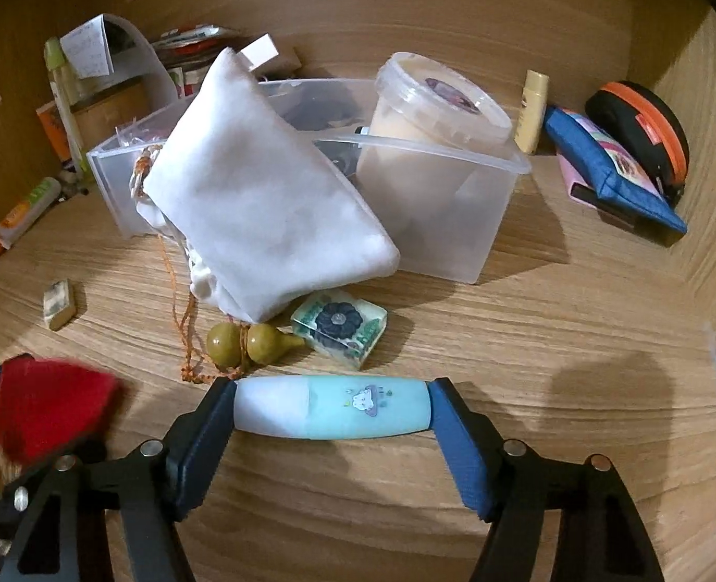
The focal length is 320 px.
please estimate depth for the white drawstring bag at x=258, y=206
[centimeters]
11.3 cm.

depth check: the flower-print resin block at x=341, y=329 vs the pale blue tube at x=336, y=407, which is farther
The flower-print resin block.

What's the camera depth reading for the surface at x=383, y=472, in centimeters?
10.2 cm.

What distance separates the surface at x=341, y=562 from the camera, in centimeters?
7.8 cm.

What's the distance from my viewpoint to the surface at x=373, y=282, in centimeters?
16.9 cm.

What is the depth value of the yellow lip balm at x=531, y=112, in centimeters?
28.2 cm.

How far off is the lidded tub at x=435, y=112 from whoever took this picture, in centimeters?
11.0 cm.

